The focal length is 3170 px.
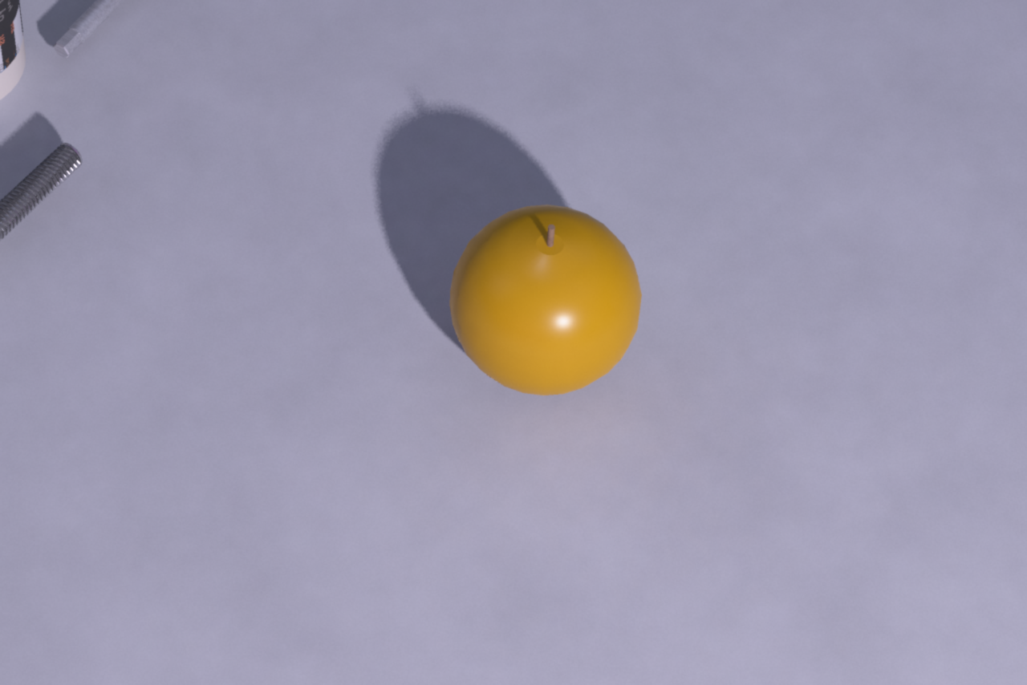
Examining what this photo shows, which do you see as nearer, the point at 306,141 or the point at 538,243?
the point at 538,243

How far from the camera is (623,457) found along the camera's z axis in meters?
1.21

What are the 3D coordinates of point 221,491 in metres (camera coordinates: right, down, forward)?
(-0.110, 0.056, 1.193)

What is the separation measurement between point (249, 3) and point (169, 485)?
0.25 meters

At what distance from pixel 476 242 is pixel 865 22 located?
0.25 meters

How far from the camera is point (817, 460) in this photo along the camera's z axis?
1.21 meters

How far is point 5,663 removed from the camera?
1143 mm

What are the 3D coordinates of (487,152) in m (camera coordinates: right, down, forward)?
(-0.011, -0.078, 1.301)

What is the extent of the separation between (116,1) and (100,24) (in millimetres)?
12

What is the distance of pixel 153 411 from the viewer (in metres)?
1.21

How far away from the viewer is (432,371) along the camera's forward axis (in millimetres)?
1231

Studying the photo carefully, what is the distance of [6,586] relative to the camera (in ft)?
3.82

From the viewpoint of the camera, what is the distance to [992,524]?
1.20 metres

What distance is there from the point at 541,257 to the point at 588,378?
52 mm

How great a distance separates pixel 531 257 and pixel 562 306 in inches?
0.88

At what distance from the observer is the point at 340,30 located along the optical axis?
1.34 m

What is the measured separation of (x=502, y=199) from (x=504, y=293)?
0.371 ft

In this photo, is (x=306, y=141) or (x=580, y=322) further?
(x=306, y=141)

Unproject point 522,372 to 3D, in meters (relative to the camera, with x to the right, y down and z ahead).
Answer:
(0.003, 0.011, 1.190)

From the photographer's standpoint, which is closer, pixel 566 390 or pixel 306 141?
pixel 566 390

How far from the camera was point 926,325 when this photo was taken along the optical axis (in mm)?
1256
